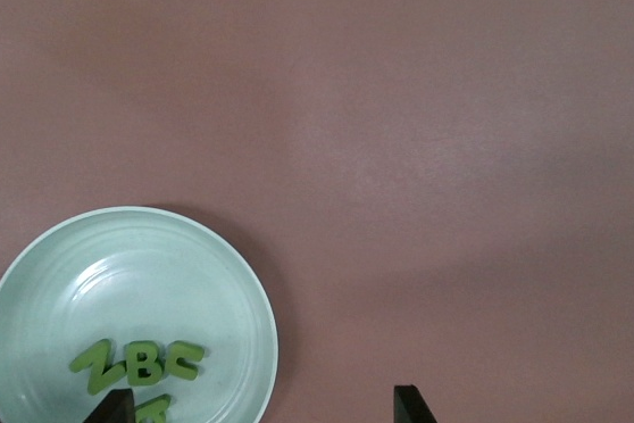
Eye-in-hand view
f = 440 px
- lateral correction for the green plate located at (125, 275): left
- side offset from the jaws to the green letter located at (97, 356): 0.129 m left
- Vertical direction from the tool axis to the green plate located at (125, 275) in wrist view: up
- fingertip plane to the green letter located at (97, 356): 0.144 m
